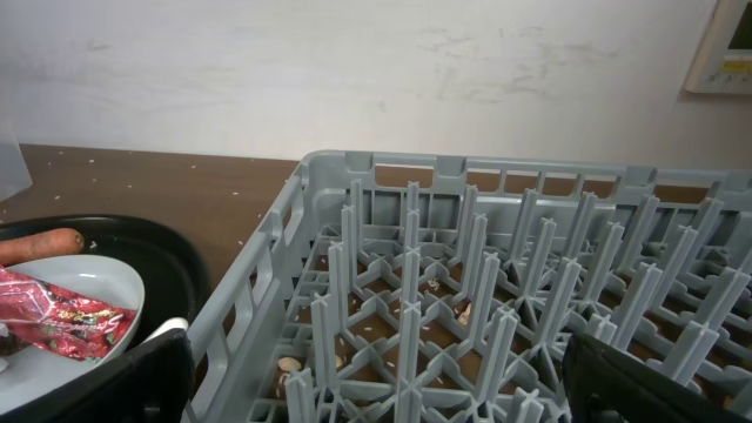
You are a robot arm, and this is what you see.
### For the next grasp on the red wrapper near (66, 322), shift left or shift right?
left

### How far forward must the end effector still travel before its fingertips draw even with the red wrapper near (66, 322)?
16.0 centimetres more.

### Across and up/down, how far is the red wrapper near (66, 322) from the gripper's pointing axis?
Move 24.2 centimetres left and 13.1 centimetres down.

